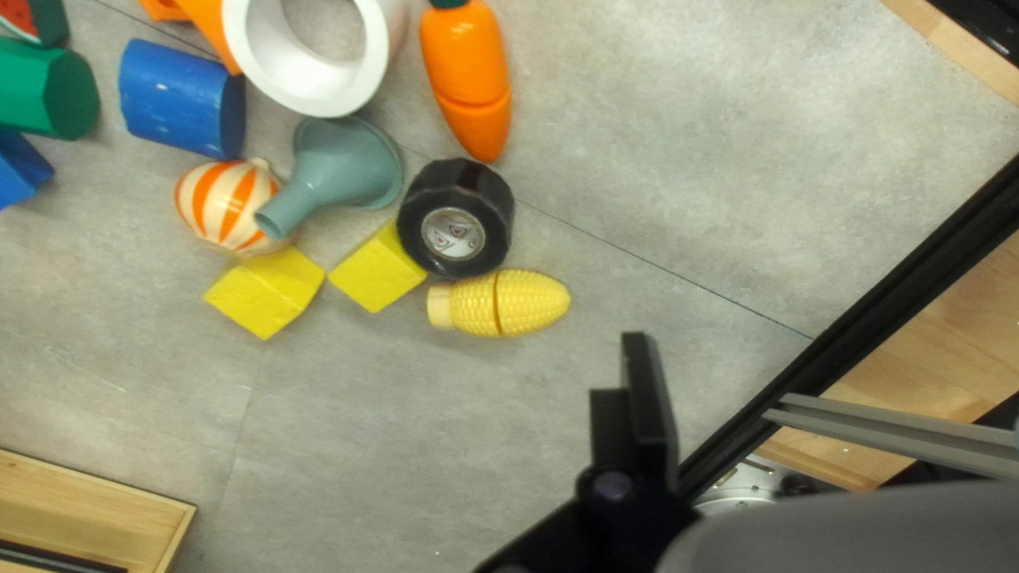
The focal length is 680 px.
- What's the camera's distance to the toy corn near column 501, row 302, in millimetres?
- 362 mm
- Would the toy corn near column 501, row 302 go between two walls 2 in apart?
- Yes
